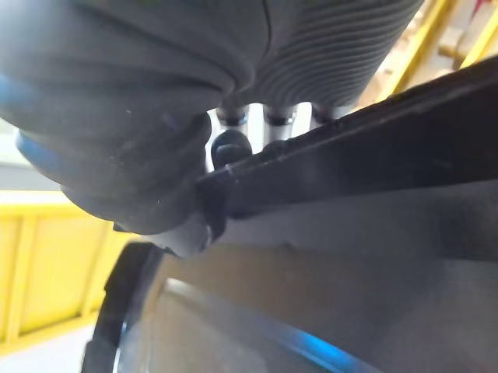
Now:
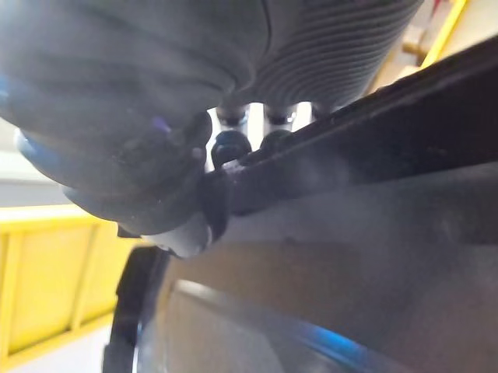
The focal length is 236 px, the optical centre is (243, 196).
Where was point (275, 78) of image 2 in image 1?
on the gripper
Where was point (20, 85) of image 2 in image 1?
on the gripper
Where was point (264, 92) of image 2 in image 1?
on the gripper
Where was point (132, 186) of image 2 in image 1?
on the gripper
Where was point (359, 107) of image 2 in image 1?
on the gripper
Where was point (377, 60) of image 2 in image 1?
on the gripper
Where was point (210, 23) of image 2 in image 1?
on the gripper
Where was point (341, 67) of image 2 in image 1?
on the gripper
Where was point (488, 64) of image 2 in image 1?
on the gripper
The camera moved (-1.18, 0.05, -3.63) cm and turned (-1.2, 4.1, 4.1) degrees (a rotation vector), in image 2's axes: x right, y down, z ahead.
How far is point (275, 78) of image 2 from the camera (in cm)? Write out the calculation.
Same point in image 1: it moves with the camera, so can't triangulate
Depth ≈ 6.3 cm
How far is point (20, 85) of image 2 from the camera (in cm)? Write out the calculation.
Same point in image 1: it moves with the camera, so can't triangulate
Depth ≈ 2.8 cm
